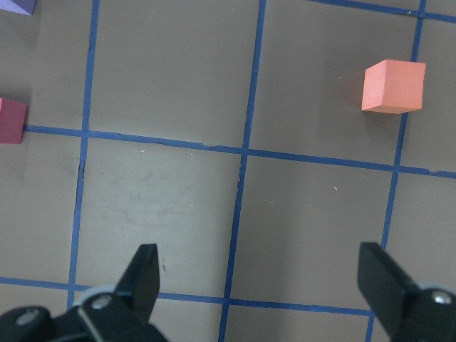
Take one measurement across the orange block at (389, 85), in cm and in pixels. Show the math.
True span ~ 7.8 cm
Opposite edges: (364, 83), (422, 89)
Apparent span = sqrt((422 - 364)**2 + (89 - 83)**2) = 58 px
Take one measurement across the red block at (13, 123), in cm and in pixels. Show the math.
True span ~ 6.0 cm
Opposite edges: (13, 101), (13, 143)
Apparent span = 143 - 101 = 42 px
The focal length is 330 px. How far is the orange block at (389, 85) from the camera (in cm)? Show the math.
Depth = focal length * true span / apparent span = 330 * 7.8 / 58 = 44.4 cm
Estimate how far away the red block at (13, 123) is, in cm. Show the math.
Depth = focal length * true span / apparent span = 330 * 6.0 / 42 = 47.1 cm
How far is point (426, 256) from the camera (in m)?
0.538
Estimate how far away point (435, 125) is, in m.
0.519
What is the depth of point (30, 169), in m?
0.495
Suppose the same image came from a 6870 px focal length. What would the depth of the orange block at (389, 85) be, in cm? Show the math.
Depth = focal length * true span / apparent span = 6870 * 7.8 / 58 = 923.9 cm
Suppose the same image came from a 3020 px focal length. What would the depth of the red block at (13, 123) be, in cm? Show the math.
Depth = focal length * true span / apparent span = 3020 * 6.0 / 42 = 431.4 cm
